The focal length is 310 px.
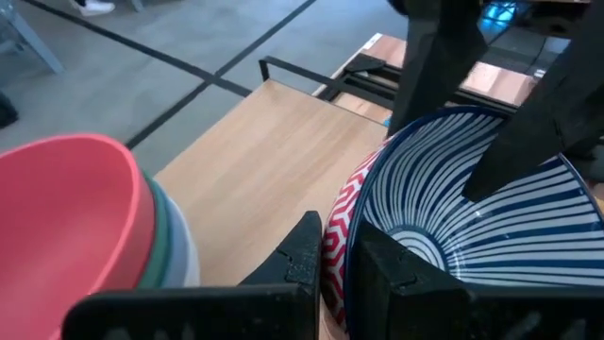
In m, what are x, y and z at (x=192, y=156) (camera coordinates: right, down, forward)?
(-0.124, -0.018, 0.337)

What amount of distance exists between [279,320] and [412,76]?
0.146 meters

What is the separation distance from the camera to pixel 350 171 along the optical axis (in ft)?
1.014

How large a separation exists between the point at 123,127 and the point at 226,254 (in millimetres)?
1744

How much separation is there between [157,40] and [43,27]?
46.98 inches

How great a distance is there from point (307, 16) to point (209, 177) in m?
2.335

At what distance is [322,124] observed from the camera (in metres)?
0.353

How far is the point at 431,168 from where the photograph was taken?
134mm

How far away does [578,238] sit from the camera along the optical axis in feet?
0.412

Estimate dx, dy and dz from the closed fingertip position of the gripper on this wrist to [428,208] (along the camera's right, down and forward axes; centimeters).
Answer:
(4.7, -0.3, 3.1)

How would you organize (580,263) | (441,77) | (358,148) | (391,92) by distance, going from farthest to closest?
(391,92)
(358,148)
(441,77)
(580,263)

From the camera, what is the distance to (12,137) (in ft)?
5.690

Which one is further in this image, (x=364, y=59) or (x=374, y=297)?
(x=364, y=59)

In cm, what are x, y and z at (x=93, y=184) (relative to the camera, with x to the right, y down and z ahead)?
(-13.7, 0.8, 19.6)

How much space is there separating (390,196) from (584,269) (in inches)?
3.24

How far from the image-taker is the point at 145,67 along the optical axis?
81.00 inches

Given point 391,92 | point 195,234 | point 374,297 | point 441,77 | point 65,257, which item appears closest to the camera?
point 374,297

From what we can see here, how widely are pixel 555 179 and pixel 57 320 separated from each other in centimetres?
28.7

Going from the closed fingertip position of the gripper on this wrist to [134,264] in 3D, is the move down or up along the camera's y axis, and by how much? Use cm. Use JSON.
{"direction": "down", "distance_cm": 2.3}

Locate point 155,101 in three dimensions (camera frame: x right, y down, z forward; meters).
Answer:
(-0.892, -0.425, 1.816)

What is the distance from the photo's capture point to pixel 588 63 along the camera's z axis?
0.104 meters

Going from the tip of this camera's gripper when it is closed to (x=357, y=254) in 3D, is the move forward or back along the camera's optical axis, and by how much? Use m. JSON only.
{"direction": "back", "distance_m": 0.030}

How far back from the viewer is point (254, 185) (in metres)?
0.310

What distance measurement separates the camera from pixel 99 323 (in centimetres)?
3.6

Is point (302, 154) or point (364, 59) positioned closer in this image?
point (302, 154)

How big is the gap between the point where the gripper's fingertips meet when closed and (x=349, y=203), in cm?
2.1

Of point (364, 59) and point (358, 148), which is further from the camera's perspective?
point (364, 59)
